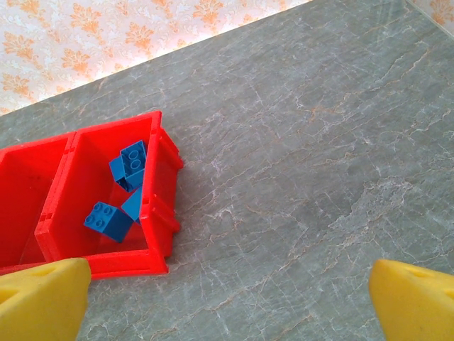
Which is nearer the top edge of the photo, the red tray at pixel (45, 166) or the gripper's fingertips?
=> The red tray at pixel (45, 166)
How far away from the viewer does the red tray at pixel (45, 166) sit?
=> 402 millimeters
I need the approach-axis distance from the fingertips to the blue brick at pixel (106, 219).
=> 190 millimeters
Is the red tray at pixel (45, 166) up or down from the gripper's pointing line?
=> Down
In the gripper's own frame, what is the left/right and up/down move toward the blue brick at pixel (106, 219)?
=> Left by 142 millimeters; down by 119 millimeters
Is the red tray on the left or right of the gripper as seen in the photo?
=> Left
